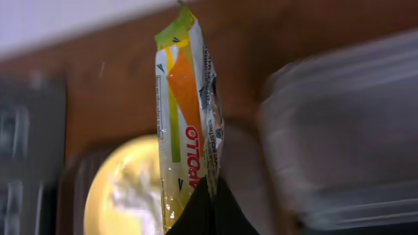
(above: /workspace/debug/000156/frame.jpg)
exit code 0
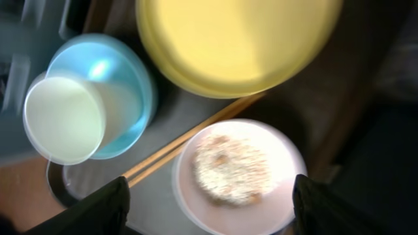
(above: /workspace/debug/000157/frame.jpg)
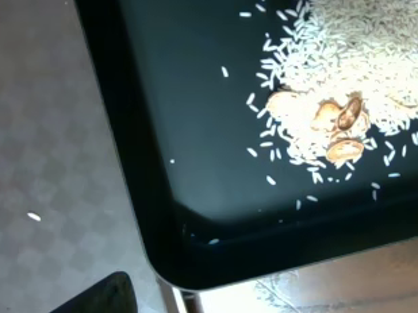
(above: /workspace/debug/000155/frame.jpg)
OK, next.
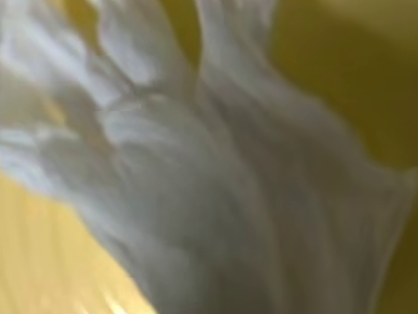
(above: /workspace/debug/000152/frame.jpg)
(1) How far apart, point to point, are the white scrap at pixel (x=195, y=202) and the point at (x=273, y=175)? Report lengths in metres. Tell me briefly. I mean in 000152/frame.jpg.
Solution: That's roughly 0.013 m.
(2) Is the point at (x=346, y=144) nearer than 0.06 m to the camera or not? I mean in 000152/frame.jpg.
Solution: No
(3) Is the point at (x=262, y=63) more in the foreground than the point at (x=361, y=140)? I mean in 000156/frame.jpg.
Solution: No
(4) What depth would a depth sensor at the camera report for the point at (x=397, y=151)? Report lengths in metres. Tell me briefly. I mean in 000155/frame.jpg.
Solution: About 0.239 m from the camera.
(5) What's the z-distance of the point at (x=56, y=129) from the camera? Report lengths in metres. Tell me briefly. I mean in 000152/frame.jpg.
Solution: The camera is 0.102 m from the point at (x=56, y=129).
